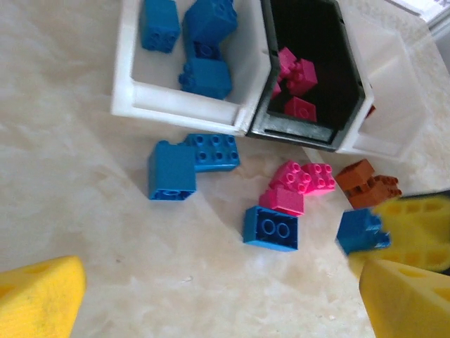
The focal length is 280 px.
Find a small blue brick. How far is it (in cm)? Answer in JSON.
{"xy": [216, 151], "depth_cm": 25.4}
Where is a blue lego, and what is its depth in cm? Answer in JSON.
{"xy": [360, 234], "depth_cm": 17.9}
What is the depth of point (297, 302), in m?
0.259
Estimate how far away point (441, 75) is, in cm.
60.9
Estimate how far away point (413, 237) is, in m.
0.170
